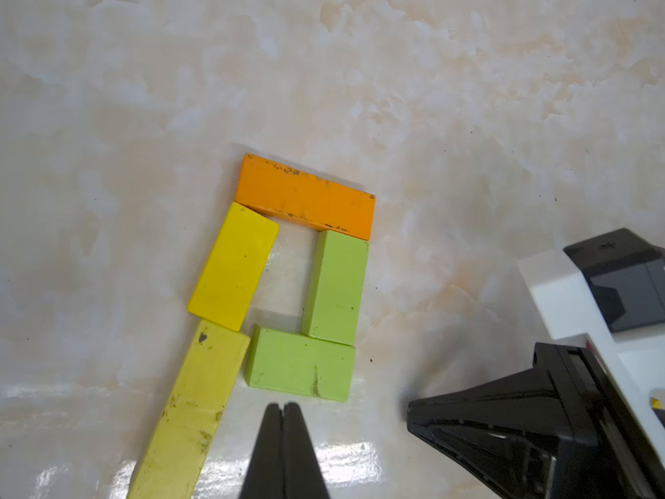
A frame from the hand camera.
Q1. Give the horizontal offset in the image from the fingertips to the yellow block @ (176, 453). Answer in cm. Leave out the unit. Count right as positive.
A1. -5

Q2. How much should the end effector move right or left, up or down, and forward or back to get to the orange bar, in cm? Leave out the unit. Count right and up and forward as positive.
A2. (+0, +3, +12)

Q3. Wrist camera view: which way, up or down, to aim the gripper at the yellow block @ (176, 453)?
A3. down

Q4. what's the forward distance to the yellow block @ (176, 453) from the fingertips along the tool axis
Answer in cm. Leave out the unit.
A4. 4

